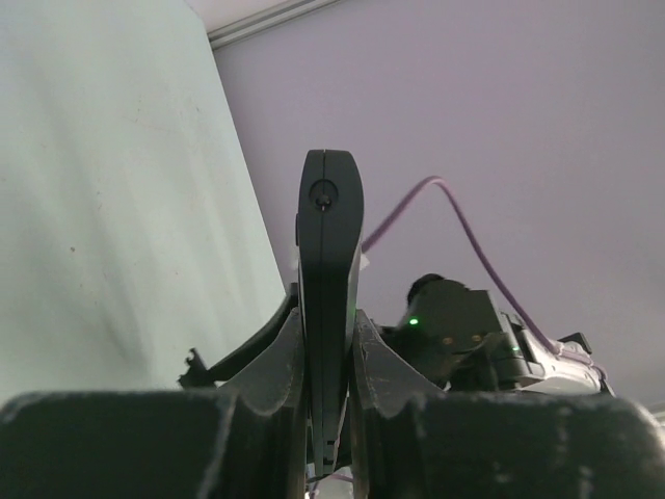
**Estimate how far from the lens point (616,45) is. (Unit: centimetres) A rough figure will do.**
78

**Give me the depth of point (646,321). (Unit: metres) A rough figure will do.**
0.81

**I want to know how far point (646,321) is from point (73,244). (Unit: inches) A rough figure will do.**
39

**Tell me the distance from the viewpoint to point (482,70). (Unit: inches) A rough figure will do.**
32

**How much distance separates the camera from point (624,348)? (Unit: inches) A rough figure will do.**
32

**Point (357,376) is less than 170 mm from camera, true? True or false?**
true

